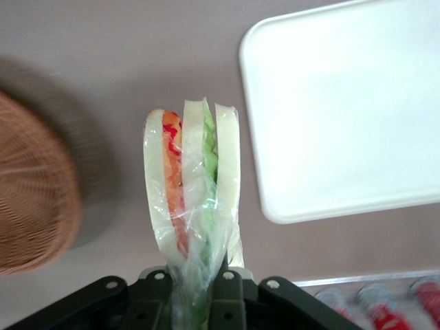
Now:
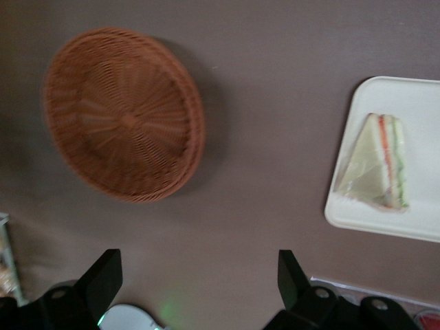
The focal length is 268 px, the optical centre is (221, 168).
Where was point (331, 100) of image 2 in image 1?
[217, 72]
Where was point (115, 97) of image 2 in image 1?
out of view
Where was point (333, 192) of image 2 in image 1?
[265, 184]
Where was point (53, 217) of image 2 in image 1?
out of view
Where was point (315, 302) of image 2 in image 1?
on the gripper
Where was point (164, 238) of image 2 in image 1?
hidden
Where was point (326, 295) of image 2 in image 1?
on the gripper
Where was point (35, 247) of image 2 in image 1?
out of view
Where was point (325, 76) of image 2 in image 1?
[197, 42]
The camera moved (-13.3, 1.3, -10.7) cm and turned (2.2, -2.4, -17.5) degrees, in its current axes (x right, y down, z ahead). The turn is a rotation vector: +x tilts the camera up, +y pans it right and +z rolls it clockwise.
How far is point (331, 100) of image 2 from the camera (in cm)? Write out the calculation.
Same point in image 1: (217, 72)
Lens distortion: small
Corrected for the turn = (217, 72) rotated by (-2.2, 2.4, 17.5) degrees = (255, 88)
Shift in x = 255 − 331 = -76 px
Pixels from centre = 255 − 221 = 34 px
Depth = (focal length × move right − pixels from centre × move ahead) ÷ shift = (268 × (-13.3) − 34 × (-10.7)) ÷ (-76) = (-3564.4 − (-363.8)) ÷ (-76) = -3200.6 ÷ (-76) = 42.1 cm
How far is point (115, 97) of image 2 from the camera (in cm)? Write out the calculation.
Same point in image 1: out of view, so can't triangulate
Depth by eye ≈ 47.2 cm
